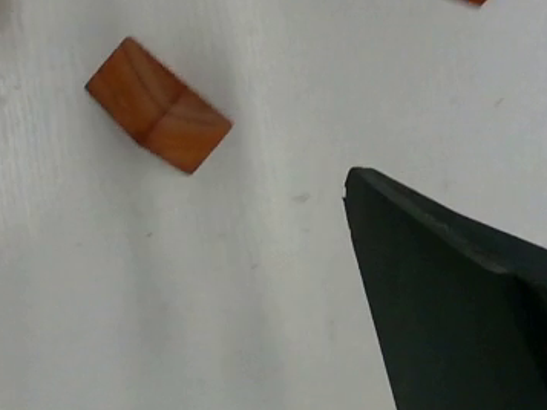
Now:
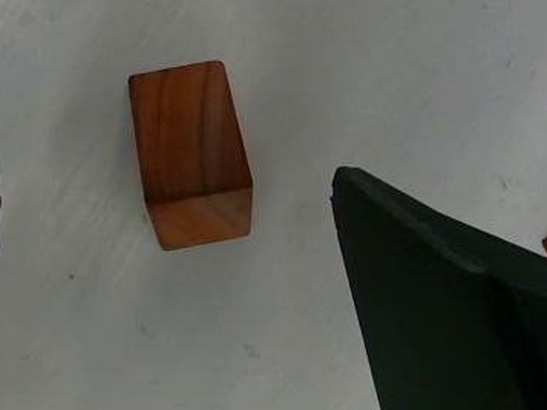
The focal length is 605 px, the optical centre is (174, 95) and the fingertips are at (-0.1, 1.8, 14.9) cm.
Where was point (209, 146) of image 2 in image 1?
[151, 86]
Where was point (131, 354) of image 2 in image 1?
[225, 257]
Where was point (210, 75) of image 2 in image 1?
[126, 49]
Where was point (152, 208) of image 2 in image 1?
[145, 145]
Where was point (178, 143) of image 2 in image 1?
[133, 99]
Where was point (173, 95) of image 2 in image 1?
[114, 76]
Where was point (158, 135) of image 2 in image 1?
[120, 104]
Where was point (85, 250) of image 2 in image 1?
[139, 210]
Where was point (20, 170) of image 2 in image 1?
[64, 191]
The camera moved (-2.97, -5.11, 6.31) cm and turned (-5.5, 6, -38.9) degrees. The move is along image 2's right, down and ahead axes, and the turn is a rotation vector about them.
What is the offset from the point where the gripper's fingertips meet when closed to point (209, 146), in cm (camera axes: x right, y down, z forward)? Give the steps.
Match in image 1: (151, 86)
Lens distortion: small
Without the rotation = (151, 86) rotated by (5.5, -6, 38.9) degrees = (122, -2)
Parallax in y = -2 - 146 = -148 px
Pixels from centre = -2 - 95 = -97 px
Depth = (focal length * move down - pixels from centre * move ahead) / parallax = (605 * (-5.11) - (-97) * 6.31) / (-148) = (-3091.55 - (-612.07)) / (-148) = -2479.48 / (-148) = 16.8 cm
Right of the camera = (x - centre x) * depth / focal length = (209 - 174) * 16.8 / 605 = 1.0 cm
Down from the camera = (y - centre y) * depth / focal length = (146 - 95) * 16.8 / 605 = 1.4 cm
Offset = (right, down, depth) - fingertips = (1.0, 1.4, 16.8) - (-0.1, 1.8, 14.9) = (1.1, -0.4, 1.9) cm
Between the fingers? maybe
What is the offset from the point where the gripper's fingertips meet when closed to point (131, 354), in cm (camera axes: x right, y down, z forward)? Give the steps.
Match in image 1: (225, 257)
Lens distortion: small
Without the rotation = (225, 257) rotated by (5.5, -6, 38.9) degrees = (73, 177)
Parallax in y = 177 - 354 = -177 px
Pixels from centre = 177 - 95 = 82 px
Depth = (focal length * move down - pixels from centre * move ahead) / parallax = (605 * (-5.11) - 82 * 6.31) / (-177) = (-3091.55 - 517.42) / (-177) = -3608.97 / (-177) = 20.4 cm
Right of the camera = (x - centre x) * depth / focal length = (131 - 174) * 20.4 / 605 = -1.4 cm
Down from the camera = (y - centre y) * depth / focal length = (354 - 95) * 20.4 / 605 = 8.7 cm
Offset = (right, down, depth) - fingertips = (-1.4, 8.7, 20.4) - (-0.1, 1.8, 14.9) = (-1.3, 6.9, 5.5) cm
Between the fingers? no
